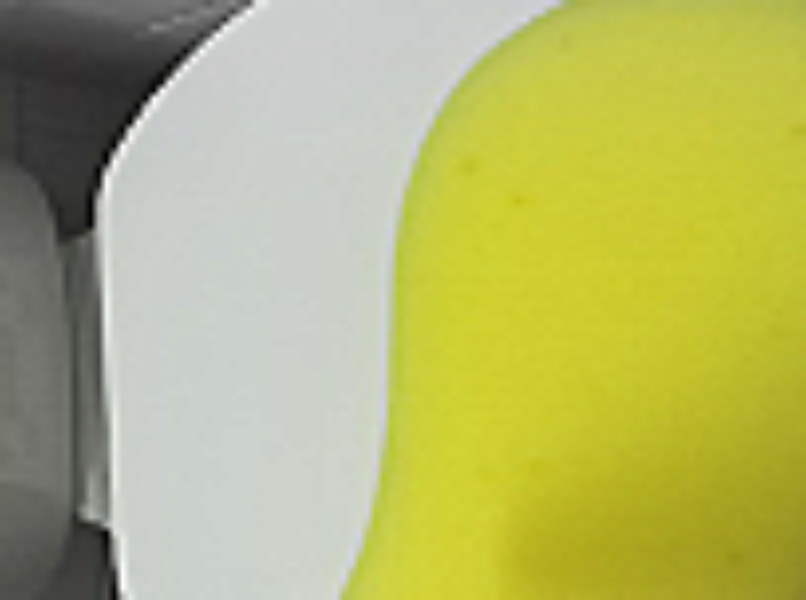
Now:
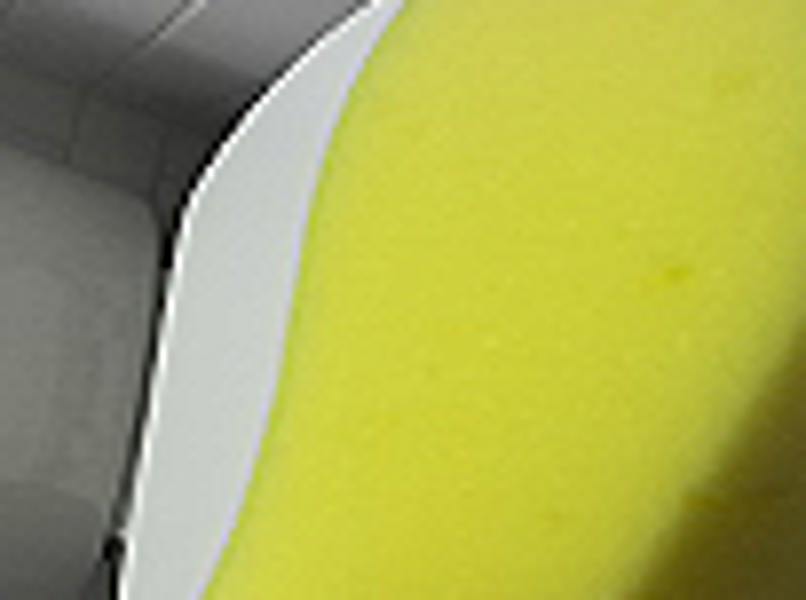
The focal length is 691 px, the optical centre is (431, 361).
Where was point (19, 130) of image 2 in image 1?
out of view
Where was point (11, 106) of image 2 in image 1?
out of view
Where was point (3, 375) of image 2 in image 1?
out of view
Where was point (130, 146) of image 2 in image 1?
out of view
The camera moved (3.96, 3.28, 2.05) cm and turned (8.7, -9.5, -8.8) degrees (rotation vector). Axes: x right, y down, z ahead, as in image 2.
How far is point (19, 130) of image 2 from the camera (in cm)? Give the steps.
In image 1: out of view, so can't triangulate
Depth by eye ~ 61.1 cm
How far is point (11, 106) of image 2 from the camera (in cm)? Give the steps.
In image 1: out of view, so can't triangulate
Depth by eye ~ 60.5 cm
